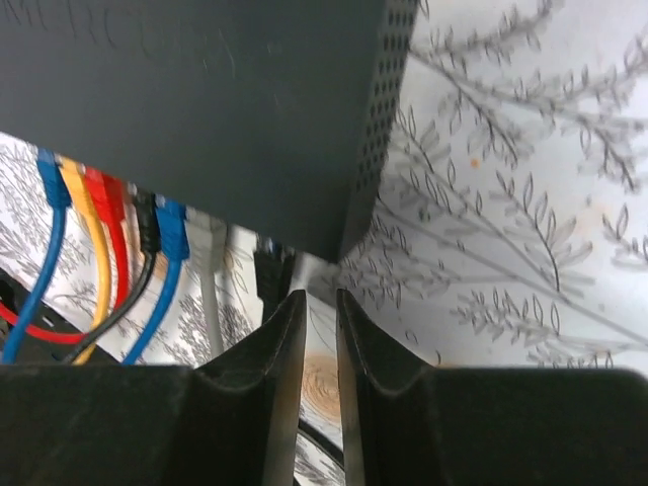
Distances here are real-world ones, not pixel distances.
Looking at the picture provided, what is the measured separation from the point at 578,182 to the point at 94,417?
112mm

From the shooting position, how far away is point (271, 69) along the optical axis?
0.318 ft

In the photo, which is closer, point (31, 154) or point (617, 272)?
point (617, 272)

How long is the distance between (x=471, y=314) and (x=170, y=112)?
113 mm

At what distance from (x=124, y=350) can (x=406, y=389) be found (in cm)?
26.3

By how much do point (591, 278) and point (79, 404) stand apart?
0.121 m

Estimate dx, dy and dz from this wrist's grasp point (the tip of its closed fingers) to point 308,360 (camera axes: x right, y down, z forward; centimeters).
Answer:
(-0.6, 3.1, 2.8)

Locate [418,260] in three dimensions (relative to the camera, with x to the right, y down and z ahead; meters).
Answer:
(0.031, 0.004, 0.131)

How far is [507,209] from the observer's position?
11.1 cm

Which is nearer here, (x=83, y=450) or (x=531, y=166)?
(x=83, y=450)

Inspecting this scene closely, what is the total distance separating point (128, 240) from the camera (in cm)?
19.9

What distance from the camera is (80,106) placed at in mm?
133

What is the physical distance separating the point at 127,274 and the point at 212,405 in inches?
7.25

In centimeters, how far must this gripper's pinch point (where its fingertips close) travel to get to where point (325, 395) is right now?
5.9

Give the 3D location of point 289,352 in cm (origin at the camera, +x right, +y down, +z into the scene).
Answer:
(-0.8, 2.3, 8.8)

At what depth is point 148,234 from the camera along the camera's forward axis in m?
0.168

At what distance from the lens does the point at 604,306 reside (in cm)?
11.0

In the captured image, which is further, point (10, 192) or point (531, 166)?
point (10, 192)

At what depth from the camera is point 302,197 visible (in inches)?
4.30

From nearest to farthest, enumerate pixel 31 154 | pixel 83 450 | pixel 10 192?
pixel 83 450 → pixel 31 154 → pixel 10 192

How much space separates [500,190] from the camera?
0.110m

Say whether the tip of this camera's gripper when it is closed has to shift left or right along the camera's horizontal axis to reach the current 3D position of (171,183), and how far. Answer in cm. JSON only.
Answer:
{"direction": "left", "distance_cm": 4.8}

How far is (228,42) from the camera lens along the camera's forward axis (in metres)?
0.099

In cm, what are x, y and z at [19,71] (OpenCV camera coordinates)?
(-10.7, -6.2, 13.8)

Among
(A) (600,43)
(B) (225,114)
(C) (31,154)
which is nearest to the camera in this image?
(A) (600,43)

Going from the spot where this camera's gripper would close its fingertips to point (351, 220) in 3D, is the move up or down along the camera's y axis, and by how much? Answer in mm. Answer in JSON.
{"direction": "up", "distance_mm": 27}
